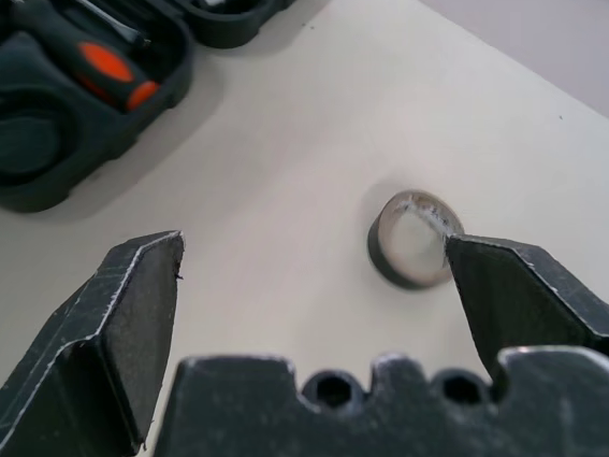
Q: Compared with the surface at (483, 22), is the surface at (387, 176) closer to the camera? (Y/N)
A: Y.
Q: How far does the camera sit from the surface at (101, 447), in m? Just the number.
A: 0.062
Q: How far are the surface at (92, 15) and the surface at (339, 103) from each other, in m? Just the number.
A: 0.154
